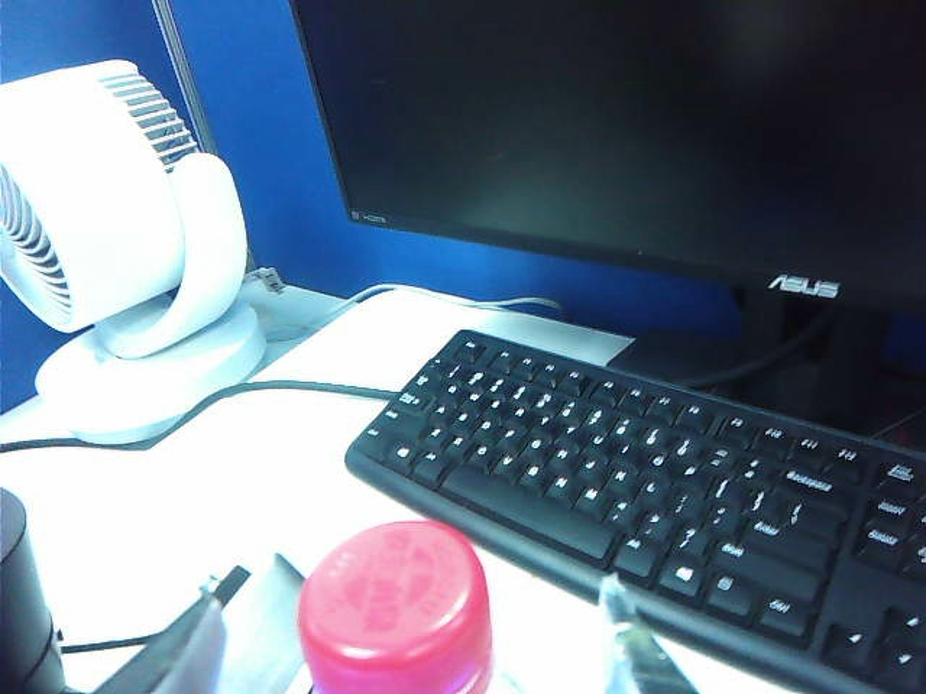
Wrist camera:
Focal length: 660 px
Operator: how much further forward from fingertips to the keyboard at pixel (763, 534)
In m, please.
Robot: 0.177 meters ahead.
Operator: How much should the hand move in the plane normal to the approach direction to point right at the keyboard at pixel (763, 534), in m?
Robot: Move the gripper 0.153 meters right and 0.176 meters down.
